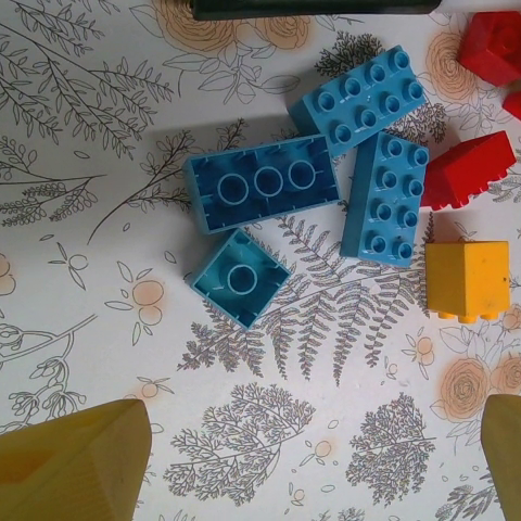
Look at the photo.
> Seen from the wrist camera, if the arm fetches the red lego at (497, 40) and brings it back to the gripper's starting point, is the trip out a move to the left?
no
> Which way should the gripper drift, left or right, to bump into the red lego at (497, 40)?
right
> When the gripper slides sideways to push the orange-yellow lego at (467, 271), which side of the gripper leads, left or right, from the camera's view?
right
